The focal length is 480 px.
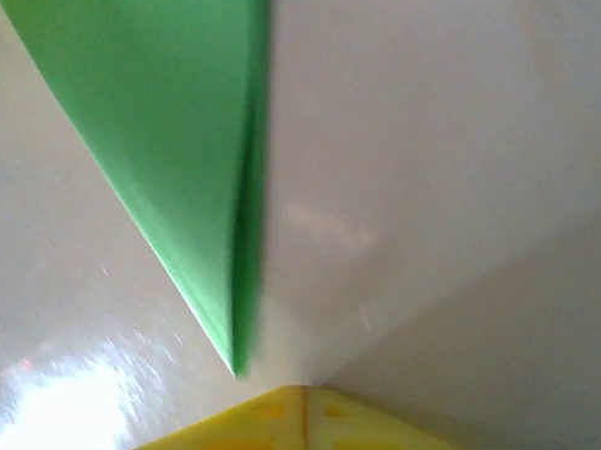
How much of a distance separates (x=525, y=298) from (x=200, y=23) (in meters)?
0.063

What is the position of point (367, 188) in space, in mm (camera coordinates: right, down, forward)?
(10, -5, 72)

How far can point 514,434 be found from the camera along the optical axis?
72 millimetres

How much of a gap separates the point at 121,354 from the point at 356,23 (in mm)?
100

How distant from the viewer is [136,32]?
0.083 meters

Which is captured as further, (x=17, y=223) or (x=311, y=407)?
(x=17, y=223)

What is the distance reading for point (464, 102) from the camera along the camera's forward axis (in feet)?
0.199

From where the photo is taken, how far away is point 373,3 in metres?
0.062

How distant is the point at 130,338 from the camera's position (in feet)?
0.389

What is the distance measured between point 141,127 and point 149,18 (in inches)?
0.77

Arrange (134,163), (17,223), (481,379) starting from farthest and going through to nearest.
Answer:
1. (17,223)
2. (134,163)
3. (481,379)

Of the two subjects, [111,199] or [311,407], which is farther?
[111,199]

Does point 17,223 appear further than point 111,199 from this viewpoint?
Yes

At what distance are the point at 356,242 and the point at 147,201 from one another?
46 millimetres

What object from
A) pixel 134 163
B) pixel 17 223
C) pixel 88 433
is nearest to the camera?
pixel 134 163

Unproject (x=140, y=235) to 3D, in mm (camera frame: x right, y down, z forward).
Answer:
(-34, 2, 103)

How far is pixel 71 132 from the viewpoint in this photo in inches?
4.08

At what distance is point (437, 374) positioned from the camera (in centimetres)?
7.6

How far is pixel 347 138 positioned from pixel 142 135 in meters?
0.042

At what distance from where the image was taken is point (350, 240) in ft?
0.249

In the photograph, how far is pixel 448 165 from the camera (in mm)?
64

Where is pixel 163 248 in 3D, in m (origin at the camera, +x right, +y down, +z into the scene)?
(-0.029, 0.005, 0.100)

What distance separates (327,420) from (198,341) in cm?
4.0
